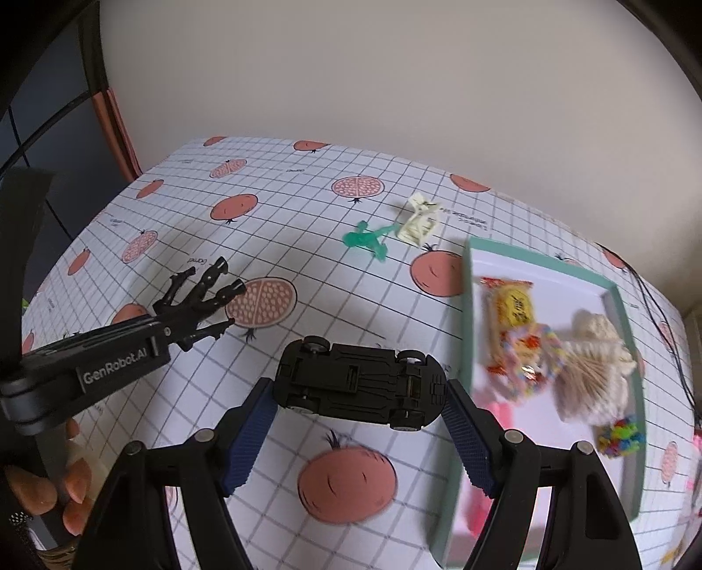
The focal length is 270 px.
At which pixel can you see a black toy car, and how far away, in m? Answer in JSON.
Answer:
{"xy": [358, 386], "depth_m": 0.108}

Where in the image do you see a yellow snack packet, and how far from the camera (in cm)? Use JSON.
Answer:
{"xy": [511, 307], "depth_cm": 20.7}

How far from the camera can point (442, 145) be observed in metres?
0.381

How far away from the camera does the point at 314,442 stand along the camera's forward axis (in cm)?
17.9

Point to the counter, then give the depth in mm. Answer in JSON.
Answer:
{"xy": [281, 246], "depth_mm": 284}

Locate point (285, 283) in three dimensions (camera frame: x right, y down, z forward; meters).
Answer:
(-0.068, -0.025, 0.256)

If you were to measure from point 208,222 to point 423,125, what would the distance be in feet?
1.232

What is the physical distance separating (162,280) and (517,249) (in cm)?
40.5

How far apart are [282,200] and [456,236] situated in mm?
227

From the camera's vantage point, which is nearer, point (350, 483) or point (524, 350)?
point (350, 483)

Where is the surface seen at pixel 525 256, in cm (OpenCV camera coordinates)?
(18.5, -5.7, 24.8)

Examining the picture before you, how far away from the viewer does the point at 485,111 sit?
0.989 ft

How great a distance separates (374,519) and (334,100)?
0.599 metres

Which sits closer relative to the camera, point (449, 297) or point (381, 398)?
point (381, 398)

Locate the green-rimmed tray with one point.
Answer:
[617,303]

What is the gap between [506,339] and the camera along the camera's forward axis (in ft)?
0.609

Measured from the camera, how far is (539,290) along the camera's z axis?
0.247 m

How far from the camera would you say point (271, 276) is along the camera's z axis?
26.2 centimetres

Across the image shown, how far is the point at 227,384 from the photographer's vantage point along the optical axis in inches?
7.90

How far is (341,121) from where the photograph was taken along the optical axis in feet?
1.389

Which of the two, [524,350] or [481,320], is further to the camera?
[481,320]
